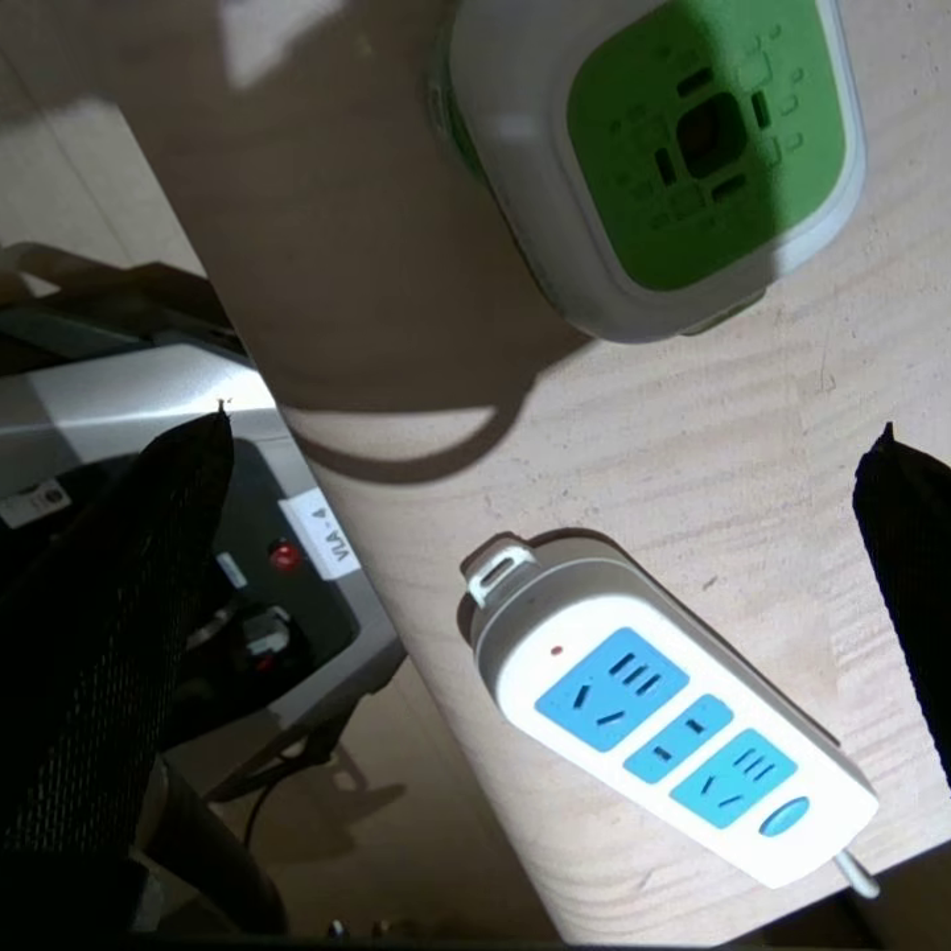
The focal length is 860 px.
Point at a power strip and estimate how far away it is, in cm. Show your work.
Pixel: (614, 678)
Endpoints: (614, 789), (734, 651)
Span in pixels = sqrt((734 - 614)^2 + (789 - 651)^2) = 183 px
Real span ≈ 5.4 cm
Depth = focal length * real span / span in pixels = 860 * 5.4 / 183 = 25.4 cm
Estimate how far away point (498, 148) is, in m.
0.112
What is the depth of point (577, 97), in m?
0.104
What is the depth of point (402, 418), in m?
0.211
